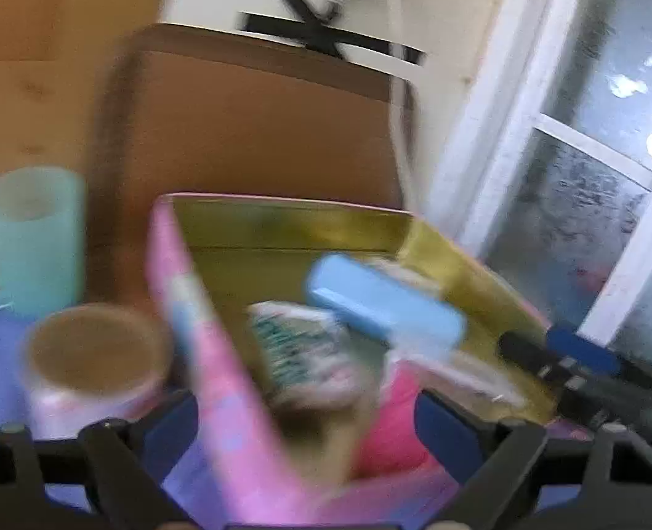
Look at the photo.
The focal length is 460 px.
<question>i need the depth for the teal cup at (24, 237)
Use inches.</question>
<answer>11.2</answer>
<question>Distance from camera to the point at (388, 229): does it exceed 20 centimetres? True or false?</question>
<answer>True</answer>
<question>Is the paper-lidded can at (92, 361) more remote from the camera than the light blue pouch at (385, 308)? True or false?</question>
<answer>False</answer>
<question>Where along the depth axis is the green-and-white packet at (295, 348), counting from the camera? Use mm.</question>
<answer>303</answer>
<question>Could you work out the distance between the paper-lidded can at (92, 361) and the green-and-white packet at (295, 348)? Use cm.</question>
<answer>13.3</answer>
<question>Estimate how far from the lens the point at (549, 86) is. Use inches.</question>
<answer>20.9</answer>
